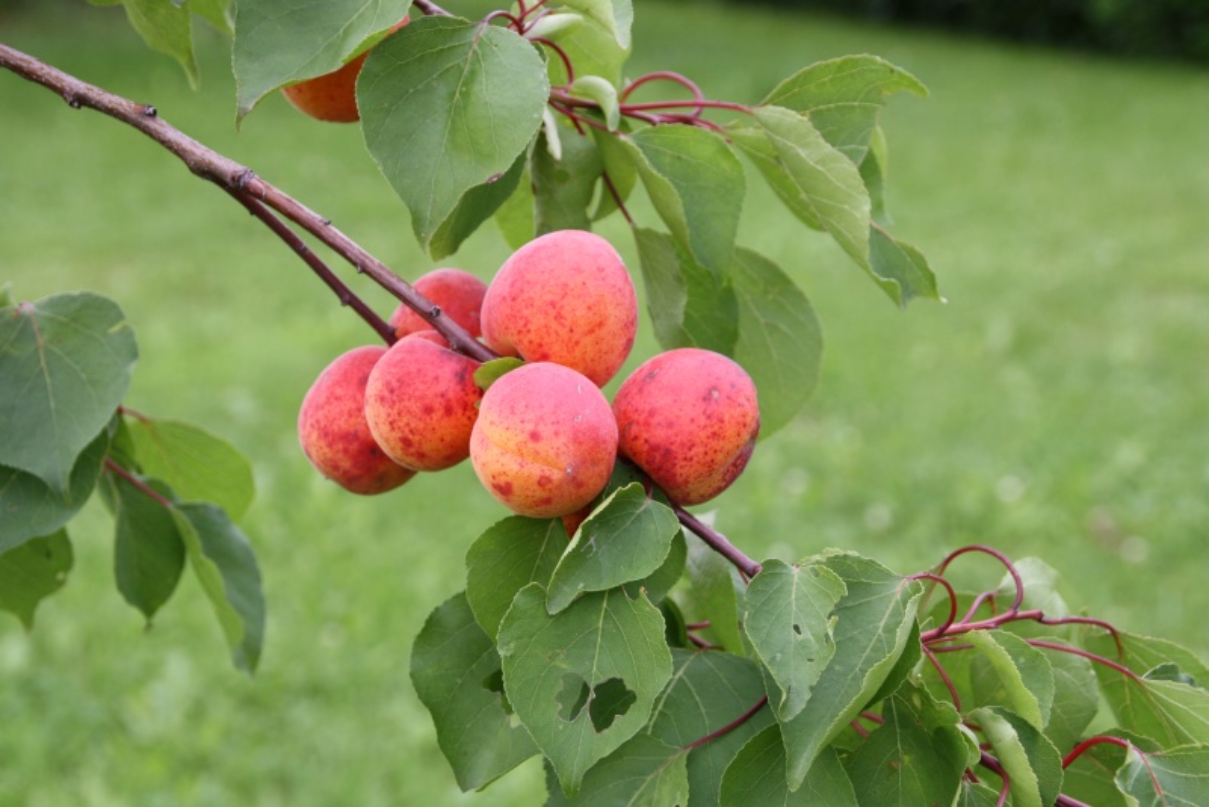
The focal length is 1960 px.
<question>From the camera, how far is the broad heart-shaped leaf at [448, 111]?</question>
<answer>22.7 inches.</answer>
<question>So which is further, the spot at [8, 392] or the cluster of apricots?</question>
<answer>The spot at [8, 392].</answer>
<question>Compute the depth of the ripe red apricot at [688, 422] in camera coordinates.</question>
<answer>22.2 inches.</answer>
